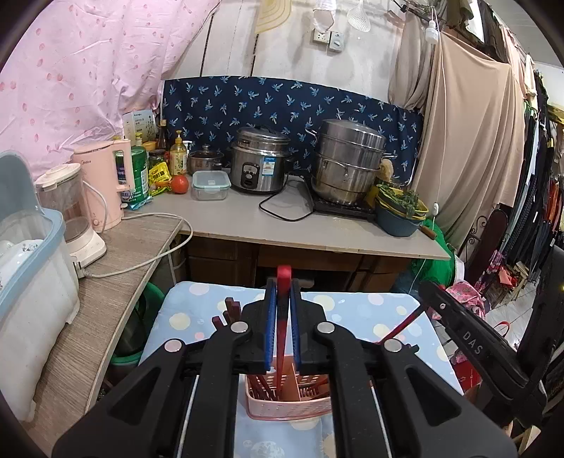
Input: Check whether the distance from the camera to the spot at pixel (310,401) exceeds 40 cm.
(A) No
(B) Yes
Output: (A) No
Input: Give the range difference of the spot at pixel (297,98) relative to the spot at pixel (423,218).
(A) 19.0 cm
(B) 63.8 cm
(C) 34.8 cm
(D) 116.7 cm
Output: (A) 19.0 cm
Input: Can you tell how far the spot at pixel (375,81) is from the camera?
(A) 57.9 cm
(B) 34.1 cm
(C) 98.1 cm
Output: (C) 98.1 cm
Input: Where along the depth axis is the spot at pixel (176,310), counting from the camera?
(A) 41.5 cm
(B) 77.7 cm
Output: (A) 41.5 cm
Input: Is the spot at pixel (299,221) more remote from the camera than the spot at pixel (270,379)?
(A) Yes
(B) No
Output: (A) Yes
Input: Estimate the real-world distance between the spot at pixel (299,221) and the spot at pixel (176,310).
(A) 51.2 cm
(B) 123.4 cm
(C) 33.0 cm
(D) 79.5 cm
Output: (A) 51.2 cm
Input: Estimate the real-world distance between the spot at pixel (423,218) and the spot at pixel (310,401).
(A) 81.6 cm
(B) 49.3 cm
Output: (A) 81.6 cm
